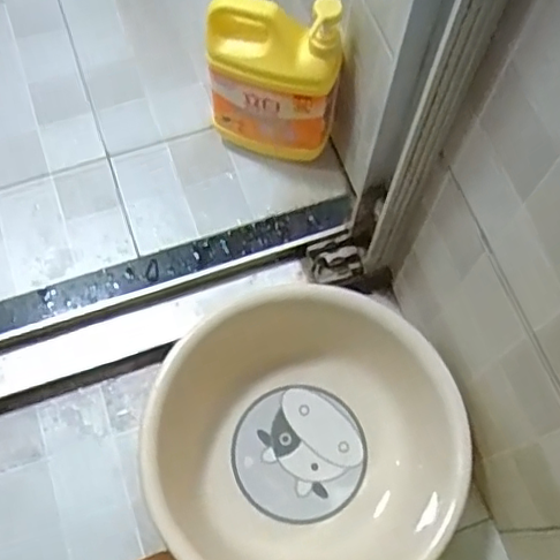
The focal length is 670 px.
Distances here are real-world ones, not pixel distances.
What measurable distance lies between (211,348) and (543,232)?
1.223 ft

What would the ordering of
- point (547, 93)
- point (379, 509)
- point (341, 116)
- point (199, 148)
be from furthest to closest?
point (199, 148), point (341, 116), point (379, 509), point (547, 93)

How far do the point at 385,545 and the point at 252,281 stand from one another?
325mm

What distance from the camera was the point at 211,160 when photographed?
91.3 centimetres

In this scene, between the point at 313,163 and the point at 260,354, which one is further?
the point at 313,163

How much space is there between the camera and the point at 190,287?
0.793 metres

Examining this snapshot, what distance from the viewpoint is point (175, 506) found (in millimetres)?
717

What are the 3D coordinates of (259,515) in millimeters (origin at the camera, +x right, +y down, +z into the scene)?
(-22, 256, 730)

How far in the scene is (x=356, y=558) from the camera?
0.684 m

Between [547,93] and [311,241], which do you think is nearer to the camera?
[547,93]

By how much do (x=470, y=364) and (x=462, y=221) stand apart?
6.29 inches

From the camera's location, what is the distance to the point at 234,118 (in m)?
0.805

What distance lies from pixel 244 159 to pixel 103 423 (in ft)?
1.246

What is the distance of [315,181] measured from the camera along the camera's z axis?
87.2cm

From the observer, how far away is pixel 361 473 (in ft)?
2.466

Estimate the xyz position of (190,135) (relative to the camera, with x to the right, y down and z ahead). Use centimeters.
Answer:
(-11.8, -19.1, 89.0)

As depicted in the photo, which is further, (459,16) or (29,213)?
(29,213)

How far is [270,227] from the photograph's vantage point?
2.725 ft

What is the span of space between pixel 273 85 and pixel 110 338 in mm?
342

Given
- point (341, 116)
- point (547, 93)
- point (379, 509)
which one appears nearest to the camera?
point (547, 93)

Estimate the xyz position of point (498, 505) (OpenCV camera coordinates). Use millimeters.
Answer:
(230, 238, 713)

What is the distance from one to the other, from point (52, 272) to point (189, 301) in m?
0.184

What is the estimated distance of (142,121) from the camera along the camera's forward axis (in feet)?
3.230
